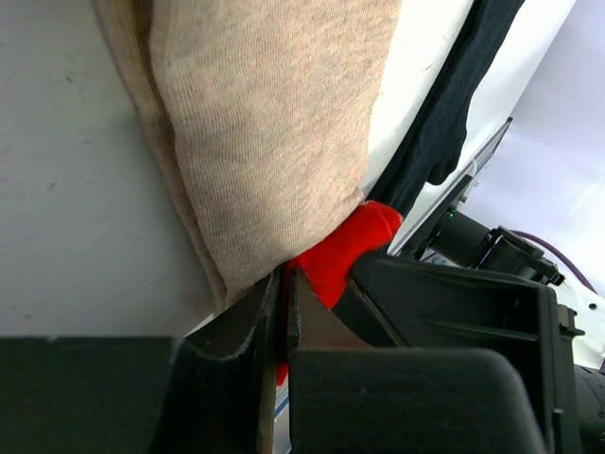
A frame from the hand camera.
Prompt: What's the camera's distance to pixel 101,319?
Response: 8.9 centimetres.

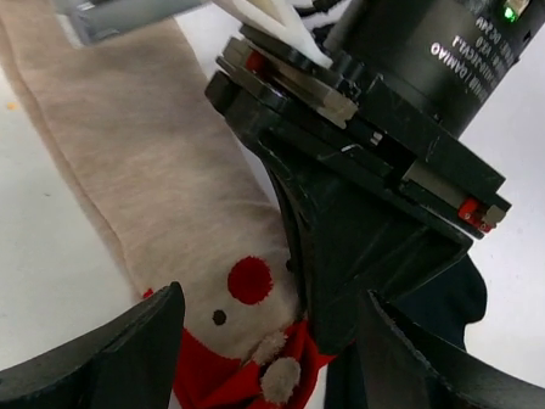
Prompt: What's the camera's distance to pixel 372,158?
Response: 13.8 centimetres.

